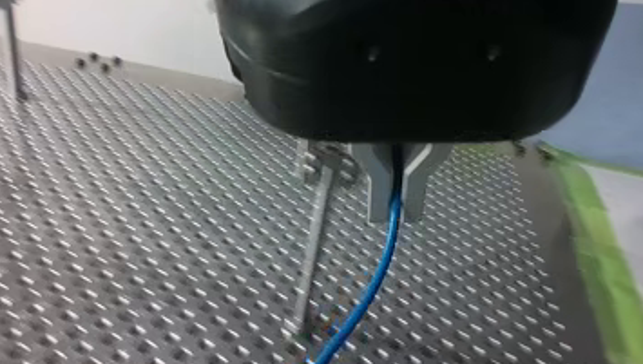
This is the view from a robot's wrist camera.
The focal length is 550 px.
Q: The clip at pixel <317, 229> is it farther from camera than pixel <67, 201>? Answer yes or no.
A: no
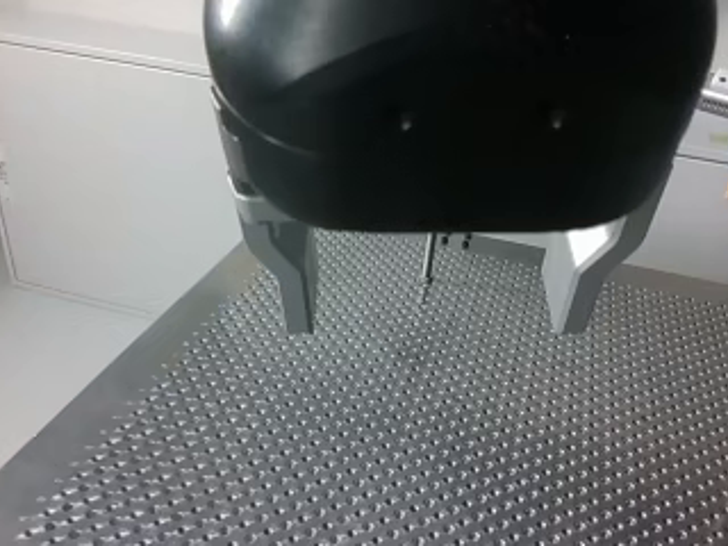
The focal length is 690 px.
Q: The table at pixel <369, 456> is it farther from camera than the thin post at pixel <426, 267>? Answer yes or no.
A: no
